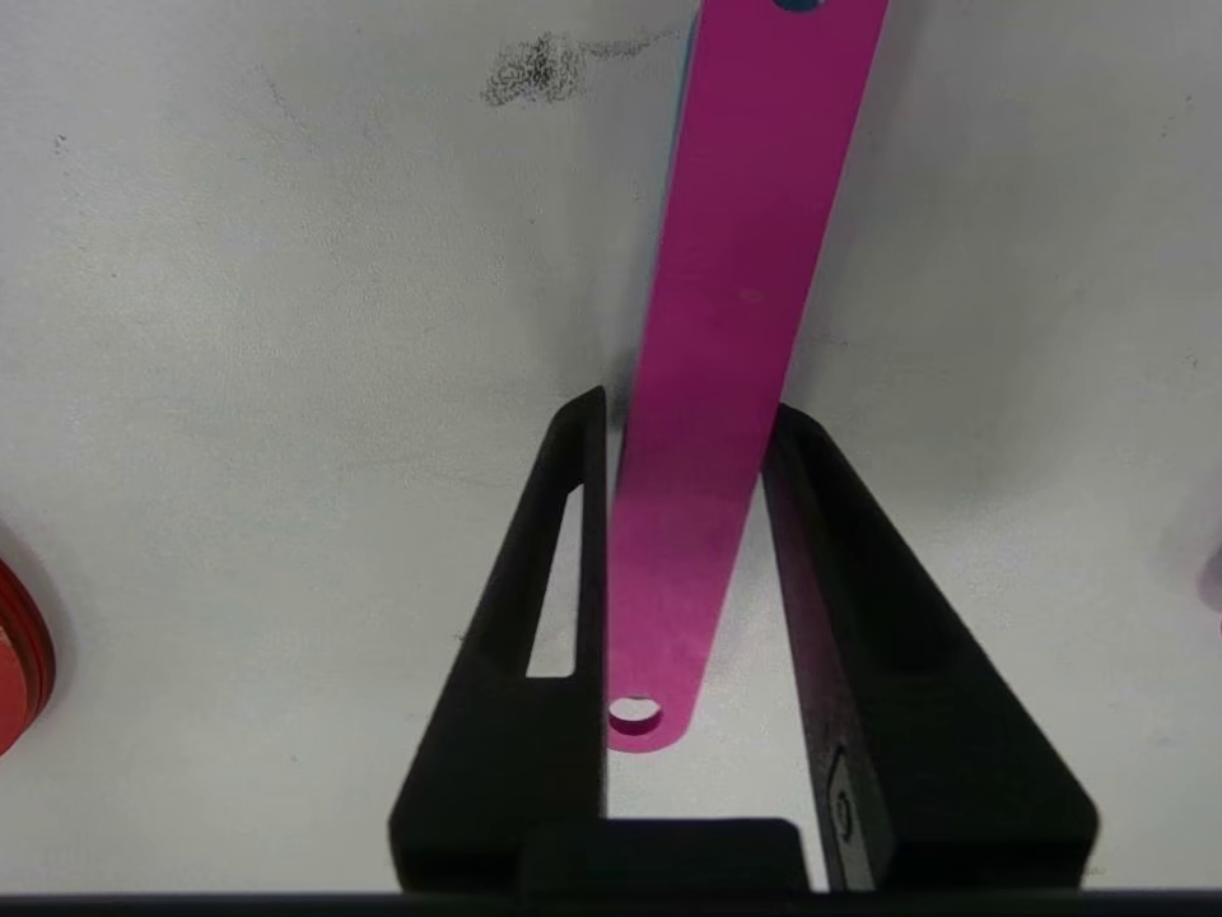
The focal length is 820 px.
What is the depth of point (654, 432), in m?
0.111
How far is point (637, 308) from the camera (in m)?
0.118
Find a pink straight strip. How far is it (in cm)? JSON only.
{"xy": [777, 59], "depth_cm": 8.6}
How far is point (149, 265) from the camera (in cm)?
11.7
